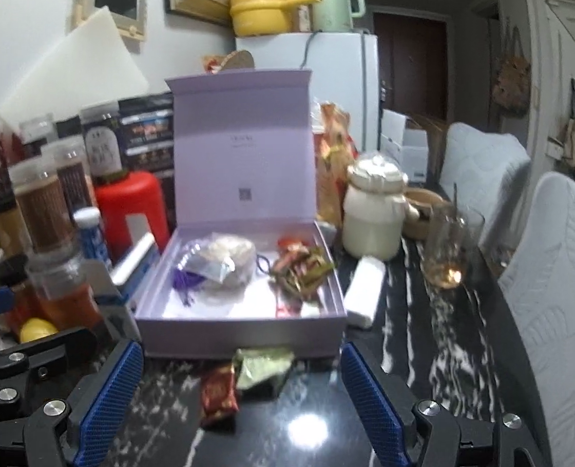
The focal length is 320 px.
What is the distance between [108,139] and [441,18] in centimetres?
399.0

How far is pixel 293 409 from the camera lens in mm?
263

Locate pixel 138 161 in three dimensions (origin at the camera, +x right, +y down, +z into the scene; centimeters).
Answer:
(-23.2, -11.8, 45.3)

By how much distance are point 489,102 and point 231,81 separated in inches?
119.13

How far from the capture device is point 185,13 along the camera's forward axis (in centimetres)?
75.2

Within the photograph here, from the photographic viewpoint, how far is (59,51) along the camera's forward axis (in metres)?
0.39

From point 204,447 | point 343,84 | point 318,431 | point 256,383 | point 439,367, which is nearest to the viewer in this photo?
point 204,447

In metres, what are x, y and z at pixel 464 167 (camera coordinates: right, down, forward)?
(0.496, -0.187, 0.766)

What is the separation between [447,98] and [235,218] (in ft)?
12.31

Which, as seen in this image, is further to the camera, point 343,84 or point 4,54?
point 343,84

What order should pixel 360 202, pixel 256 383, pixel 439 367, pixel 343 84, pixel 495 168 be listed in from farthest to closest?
pixel 343 84 > pixel 495 168 > pixel 360 202 > pixel 439 367 > pixel 256 383

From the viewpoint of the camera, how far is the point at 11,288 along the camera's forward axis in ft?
0.88

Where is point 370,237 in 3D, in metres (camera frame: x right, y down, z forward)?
(0.125, 0.005, 0.461)

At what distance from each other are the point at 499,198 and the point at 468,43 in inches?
126.79

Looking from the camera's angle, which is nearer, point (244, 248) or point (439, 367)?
point (439, 367)

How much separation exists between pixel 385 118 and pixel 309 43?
36.8 cm

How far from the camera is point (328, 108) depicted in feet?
1.79

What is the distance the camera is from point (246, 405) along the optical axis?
0.27m

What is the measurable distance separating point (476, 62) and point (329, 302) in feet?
11.17

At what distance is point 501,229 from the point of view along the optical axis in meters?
0.55

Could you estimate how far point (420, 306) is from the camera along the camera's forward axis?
39.7 cm

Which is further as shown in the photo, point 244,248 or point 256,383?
point 244,248

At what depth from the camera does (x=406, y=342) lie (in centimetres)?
34.1
